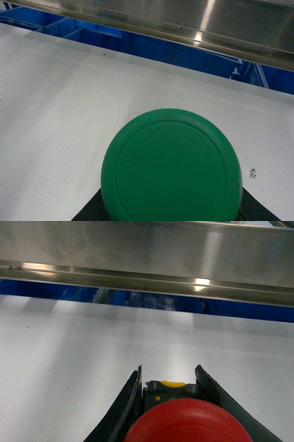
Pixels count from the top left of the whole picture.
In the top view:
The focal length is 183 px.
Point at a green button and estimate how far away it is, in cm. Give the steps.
Pixel: (172, 166)
Edge pixels: (102, 164), (239, 164)
Apparent size = 239 − 102 = 137 px
Physical size ≈ 4.9 cm
Distance from the camera = focal length × physical size ÷ apparent size = 183 × 4.9 ÷ 137 = 6.5 cm
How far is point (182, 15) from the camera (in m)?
0.337
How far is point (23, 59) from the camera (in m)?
0.408
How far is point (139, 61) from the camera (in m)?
0.454
